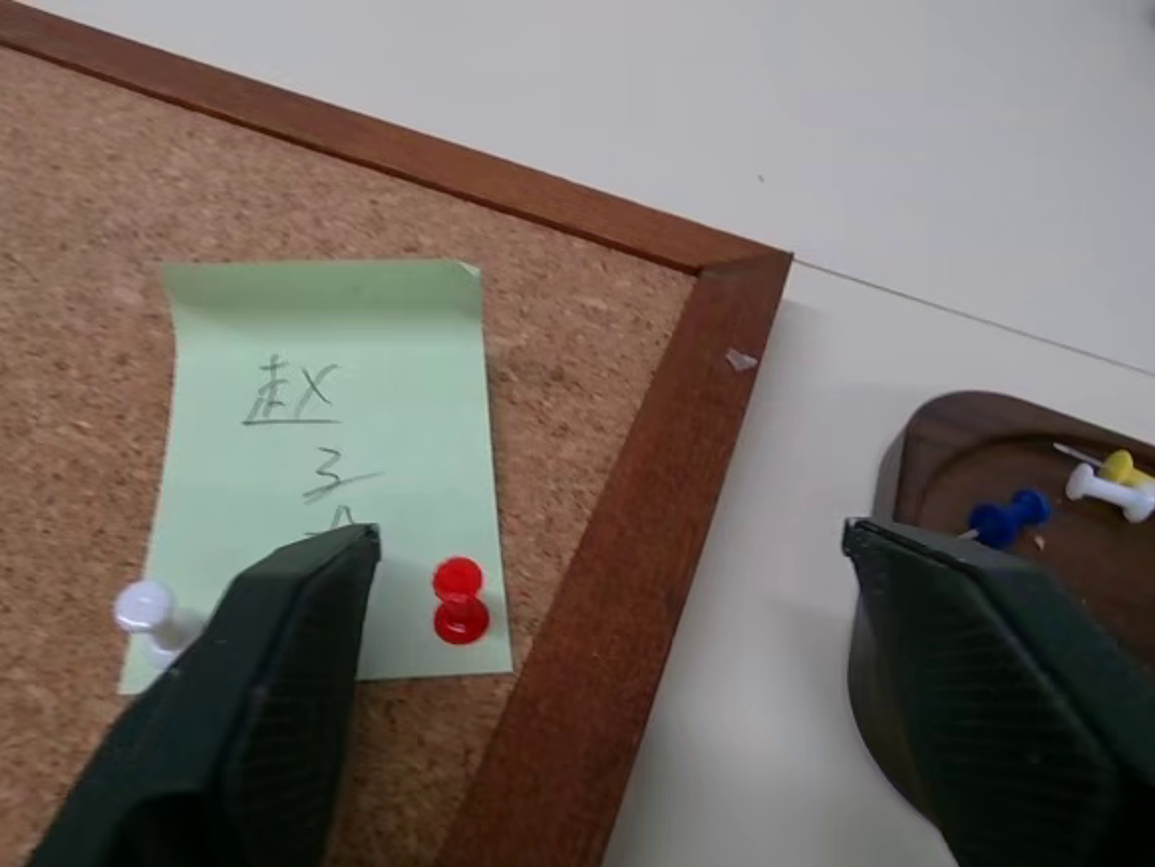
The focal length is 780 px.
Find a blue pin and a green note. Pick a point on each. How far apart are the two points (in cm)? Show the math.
Blue pin: at (996, 525), depth ≈ 12.6 cm
Green note: at (330, 386), depth ≈ 13.3 cm
Gap across the image ≈ 11.3 cm
Depth gap = 13.3 - 12.6 = 0.7 cm
Total distance = √(gap across the image² + depth gap²) = √(11.3² + 0.7²) = 11.3 cm
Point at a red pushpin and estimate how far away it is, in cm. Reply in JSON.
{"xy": [462, 617], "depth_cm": 10.6}
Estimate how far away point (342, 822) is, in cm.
8.9
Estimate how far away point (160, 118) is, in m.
0.180
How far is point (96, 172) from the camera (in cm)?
16.4
